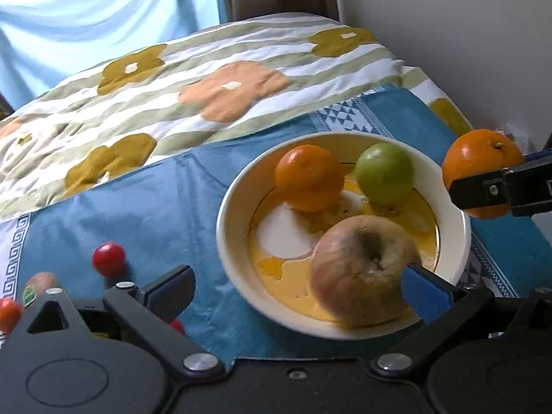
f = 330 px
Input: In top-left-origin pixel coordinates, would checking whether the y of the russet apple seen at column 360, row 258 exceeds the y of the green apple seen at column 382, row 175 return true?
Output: yes
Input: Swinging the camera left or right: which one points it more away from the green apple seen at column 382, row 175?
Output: left
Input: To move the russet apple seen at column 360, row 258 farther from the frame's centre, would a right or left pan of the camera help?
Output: left
